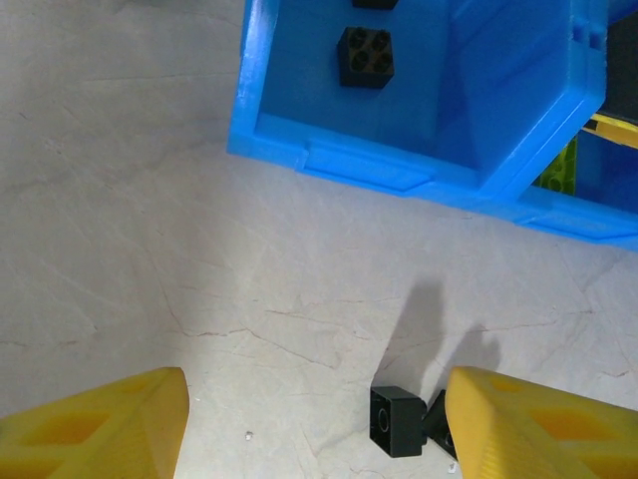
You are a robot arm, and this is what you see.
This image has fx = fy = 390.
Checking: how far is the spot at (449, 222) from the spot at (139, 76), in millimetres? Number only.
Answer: 224
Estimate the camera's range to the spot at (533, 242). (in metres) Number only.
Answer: 0.29
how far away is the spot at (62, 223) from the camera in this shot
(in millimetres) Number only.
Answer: 215
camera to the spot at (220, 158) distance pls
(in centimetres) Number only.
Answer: 24
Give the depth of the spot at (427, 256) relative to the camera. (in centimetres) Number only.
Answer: 27
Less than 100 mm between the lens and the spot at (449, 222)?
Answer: no
